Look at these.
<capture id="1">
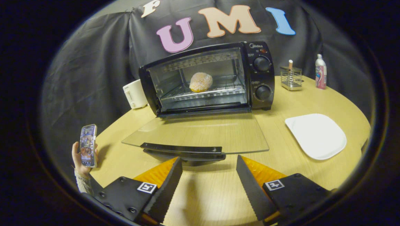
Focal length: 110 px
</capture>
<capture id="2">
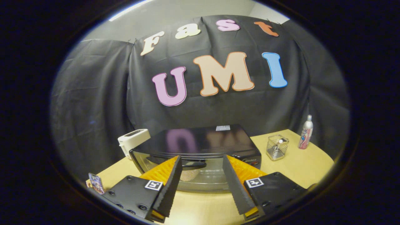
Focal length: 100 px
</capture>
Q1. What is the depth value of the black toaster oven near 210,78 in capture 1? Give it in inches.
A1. about 11.3 inches

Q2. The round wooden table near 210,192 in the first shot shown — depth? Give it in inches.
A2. about 4.6 inches

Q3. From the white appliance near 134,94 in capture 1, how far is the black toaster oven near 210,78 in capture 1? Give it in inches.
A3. about 16.3 inches

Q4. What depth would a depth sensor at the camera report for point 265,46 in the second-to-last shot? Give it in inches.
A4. about 6.5 inches

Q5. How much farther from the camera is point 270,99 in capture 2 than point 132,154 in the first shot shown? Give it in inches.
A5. 13.2 inches

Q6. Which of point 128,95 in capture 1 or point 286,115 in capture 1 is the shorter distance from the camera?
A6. point 286,115 in capture 1

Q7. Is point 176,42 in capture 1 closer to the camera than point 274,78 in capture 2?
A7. no

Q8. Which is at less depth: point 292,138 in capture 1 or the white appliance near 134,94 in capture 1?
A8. point 292,138 in capture 1

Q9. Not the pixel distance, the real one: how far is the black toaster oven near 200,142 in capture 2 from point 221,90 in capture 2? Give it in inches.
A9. about 17.9 inches

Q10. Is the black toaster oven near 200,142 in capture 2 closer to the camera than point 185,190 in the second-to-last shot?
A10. no

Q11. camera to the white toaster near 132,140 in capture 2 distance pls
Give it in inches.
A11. about 18.7 inches

